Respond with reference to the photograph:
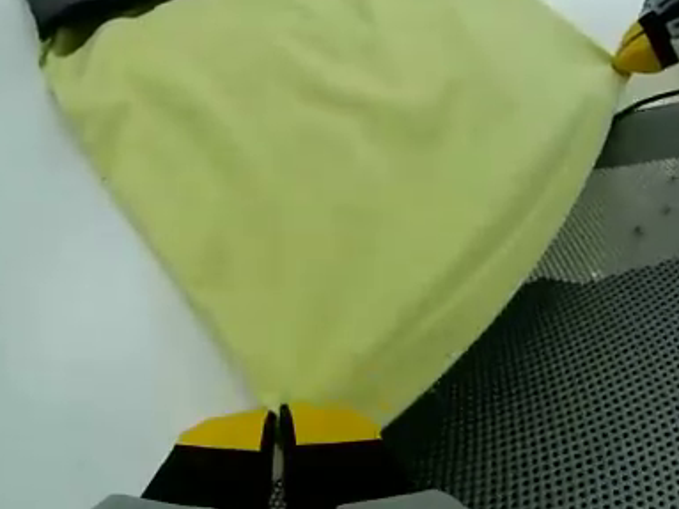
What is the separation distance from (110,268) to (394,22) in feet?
0.652

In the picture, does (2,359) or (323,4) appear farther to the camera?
(323,4)

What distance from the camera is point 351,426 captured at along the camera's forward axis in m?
0.096

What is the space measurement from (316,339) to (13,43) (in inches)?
9.44

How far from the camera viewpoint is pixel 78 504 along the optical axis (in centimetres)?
9.8

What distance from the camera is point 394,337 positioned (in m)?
0.145

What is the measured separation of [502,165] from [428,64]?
6.8cm

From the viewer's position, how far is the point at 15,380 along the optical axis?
10.3cm

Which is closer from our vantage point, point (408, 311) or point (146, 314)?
point (146, 314)

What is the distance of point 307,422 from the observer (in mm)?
97

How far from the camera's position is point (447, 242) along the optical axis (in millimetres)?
160

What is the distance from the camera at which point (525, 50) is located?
21.6cm

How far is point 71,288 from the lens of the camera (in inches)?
4.67

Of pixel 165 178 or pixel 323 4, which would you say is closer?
pixel 165 178

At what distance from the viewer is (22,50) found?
13.3 cm

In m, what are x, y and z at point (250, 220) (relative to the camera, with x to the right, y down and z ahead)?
(-0.034, -0.013, 0.141)

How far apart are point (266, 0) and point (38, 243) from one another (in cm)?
17.2

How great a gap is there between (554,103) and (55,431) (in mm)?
321

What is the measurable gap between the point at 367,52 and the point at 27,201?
0.598 ft

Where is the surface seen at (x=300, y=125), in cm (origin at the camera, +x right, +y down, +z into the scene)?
(-1.6, -5.6, 15.7)

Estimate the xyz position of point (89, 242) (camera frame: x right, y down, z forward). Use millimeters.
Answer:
(-98, -4, 124)
